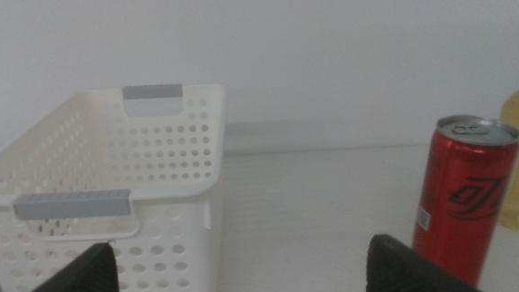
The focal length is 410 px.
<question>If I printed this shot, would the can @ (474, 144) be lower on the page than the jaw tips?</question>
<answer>no</answer>
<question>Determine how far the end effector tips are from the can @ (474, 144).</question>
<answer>0.229 m</answer>
